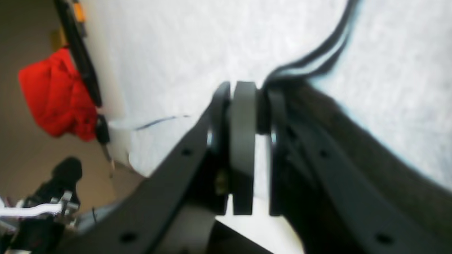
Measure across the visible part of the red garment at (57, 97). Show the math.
Physical size ~ 48.9 cm
Edges: (39, 61), (75, 134)
Apparent size = sqrt((75 - 39)**2 + (134 - 61)**2) = 81 px
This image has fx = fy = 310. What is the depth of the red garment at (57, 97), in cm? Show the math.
Distance = focal length * physical size / apparent size = 310 * 48.9 / 81 = 187.1 cm
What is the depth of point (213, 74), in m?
0.197
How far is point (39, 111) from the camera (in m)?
1.848
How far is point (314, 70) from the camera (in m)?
0.109
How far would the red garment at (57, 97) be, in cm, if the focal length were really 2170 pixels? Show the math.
Distance = focal length * physical size / apparent size = 2170 * 48.9 / 81 = 1310.0 cm
